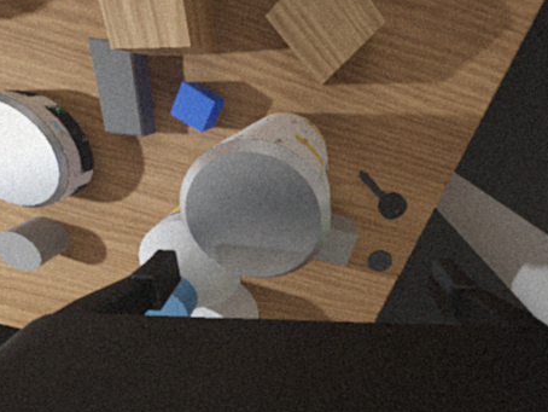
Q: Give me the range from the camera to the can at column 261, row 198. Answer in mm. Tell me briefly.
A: Roughly 117 mm.
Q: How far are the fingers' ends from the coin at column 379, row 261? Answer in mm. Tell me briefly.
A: 161 mm, roughly.
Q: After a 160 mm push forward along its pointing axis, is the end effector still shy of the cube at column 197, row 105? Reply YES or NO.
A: NO
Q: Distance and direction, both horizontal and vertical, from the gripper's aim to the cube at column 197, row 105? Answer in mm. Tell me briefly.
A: Just 75 mm left and 59 mm up.
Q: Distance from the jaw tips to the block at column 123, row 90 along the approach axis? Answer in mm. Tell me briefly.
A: 114 mm.
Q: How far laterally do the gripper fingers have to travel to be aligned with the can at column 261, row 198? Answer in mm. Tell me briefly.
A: For the can at column 261, row 198: 18 mm left.
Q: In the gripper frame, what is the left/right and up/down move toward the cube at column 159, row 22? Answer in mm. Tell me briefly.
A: Shift 80 mm left and 102 mm up.
